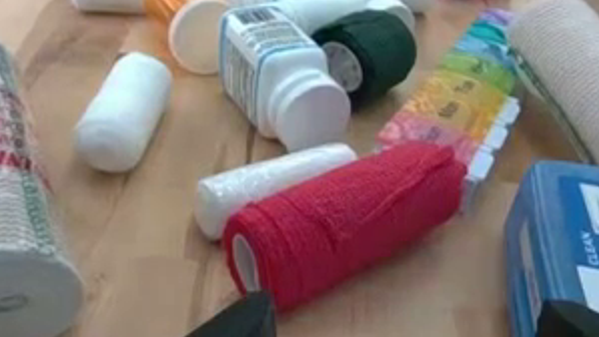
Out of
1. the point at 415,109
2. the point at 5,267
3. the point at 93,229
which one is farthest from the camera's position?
the point at 415,109

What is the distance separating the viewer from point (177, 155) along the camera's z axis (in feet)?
1.037

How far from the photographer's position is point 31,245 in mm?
209

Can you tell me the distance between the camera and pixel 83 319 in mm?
233

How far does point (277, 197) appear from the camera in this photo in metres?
0.254

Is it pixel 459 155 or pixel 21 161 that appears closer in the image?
pixel 21 161

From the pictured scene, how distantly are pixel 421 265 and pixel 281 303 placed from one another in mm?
65

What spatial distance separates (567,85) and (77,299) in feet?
0.917

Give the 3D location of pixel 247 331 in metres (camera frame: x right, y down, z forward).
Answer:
(-0.007, 0.022, 0.087)

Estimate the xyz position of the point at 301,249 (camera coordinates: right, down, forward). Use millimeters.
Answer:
(1, 31, 245)

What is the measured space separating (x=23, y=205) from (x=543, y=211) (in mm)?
197

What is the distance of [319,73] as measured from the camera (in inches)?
12.81

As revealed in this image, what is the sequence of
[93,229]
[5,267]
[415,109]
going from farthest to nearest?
[415,109]
[93,229]
[5,267]

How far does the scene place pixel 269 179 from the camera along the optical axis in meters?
0.282

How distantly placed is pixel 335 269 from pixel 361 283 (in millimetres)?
15

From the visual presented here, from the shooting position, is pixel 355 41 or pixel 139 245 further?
pixel 355 41

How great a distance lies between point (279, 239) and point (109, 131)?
0.103 metres

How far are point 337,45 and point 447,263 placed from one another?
14.7 cm

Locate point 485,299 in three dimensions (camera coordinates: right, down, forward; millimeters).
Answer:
(76, 54, 258)

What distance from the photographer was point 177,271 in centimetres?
25.5

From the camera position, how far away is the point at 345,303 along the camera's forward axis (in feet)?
0.823

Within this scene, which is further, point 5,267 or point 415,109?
point 415,109

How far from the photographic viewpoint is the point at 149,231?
0.272m
